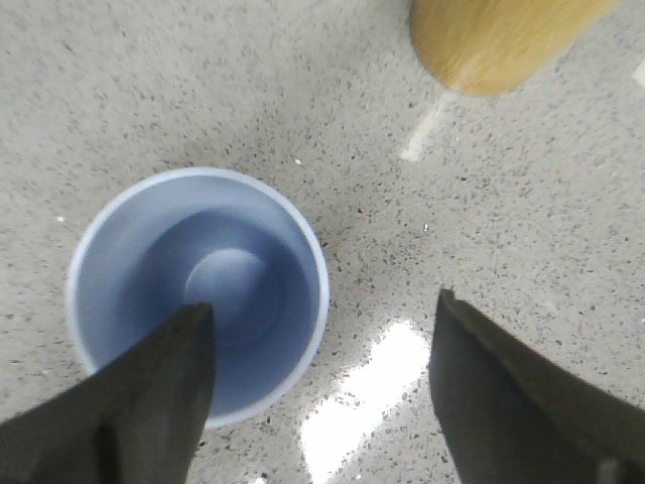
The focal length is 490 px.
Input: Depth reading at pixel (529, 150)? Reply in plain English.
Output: 28.1 cm, roughly.
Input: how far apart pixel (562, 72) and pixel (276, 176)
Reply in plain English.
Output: Roughly 17.8 cm.
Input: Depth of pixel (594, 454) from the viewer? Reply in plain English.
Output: About 6.2 cm.
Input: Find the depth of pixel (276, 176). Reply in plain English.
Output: 26.5 cm, roughly.
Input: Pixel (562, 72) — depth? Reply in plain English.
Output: About 29.0 cm from the camera.
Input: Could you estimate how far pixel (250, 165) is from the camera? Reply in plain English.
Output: Around 26.5 cm.
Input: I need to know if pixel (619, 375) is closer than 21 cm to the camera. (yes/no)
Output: No
